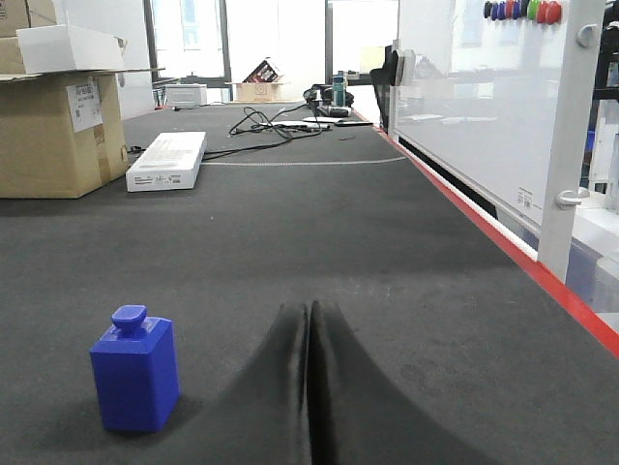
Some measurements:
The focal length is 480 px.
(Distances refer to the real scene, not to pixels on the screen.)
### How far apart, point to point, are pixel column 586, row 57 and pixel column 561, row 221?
around 7.9 inches

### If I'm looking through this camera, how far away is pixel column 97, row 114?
around 40.9 inches

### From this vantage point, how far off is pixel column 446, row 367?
around 16.7 inches

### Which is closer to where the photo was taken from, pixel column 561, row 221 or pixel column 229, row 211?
pixel column 561, row 221

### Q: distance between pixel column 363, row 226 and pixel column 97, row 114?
around 25.4 inches

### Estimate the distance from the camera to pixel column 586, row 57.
around 22.4 inches

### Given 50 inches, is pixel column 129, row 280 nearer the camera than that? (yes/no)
yes

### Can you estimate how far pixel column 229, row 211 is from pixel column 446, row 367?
around 21.9 inches

